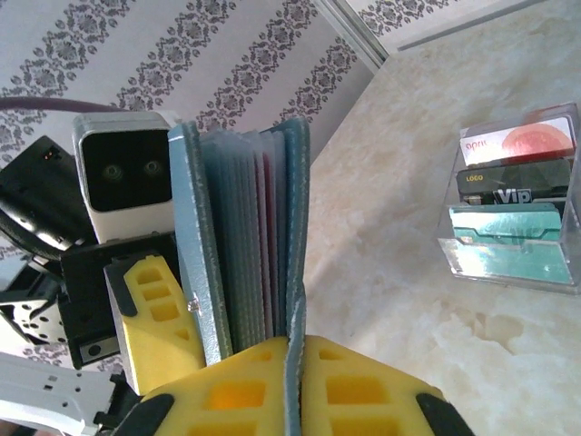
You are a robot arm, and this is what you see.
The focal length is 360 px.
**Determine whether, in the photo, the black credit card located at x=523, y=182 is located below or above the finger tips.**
Above.

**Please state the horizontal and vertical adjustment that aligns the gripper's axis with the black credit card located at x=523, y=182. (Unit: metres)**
Right by 0.185 metres, down by 0.021 metres.

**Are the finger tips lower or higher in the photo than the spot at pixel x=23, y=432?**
Higher.

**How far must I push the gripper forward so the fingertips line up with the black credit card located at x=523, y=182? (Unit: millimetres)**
197 millimetres.

